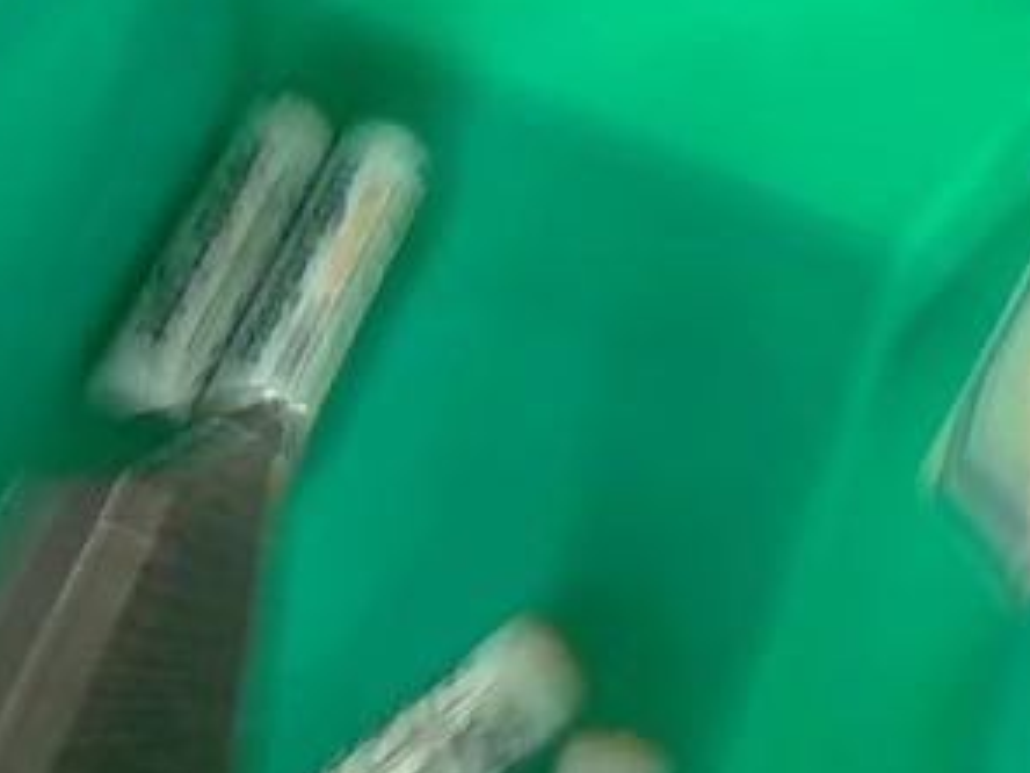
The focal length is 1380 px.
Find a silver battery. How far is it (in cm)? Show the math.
Location: (165, 349)
Edges: (175, 236), (260, 283)
Size in the image = sqrt((260 - 175)**2 + (283 - 236)**2) = 97 px
Actual size ~ 1.3 cm
Distance from the camera = focal length * actual size / size in the image = 1380 * 1.3 / 97 = 18.5 cm
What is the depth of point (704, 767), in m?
0.170
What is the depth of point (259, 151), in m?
0.186
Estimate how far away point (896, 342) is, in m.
0.195
